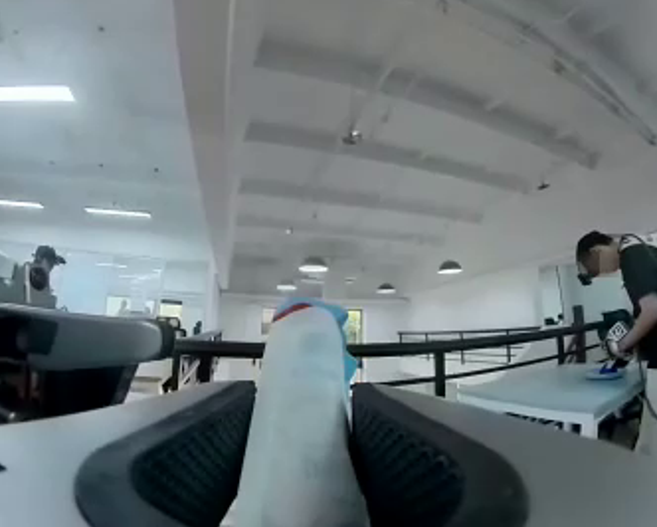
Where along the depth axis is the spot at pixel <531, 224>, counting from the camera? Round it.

Roughly 553 cm.

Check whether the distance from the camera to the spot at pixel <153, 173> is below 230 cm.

Nope

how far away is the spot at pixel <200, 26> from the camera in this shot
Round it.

Approximately 91 cm.

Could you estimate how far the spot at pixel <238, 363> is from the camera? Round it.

Approximately 811 cm.

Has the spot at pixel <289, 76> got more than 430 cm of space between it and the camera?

Nope

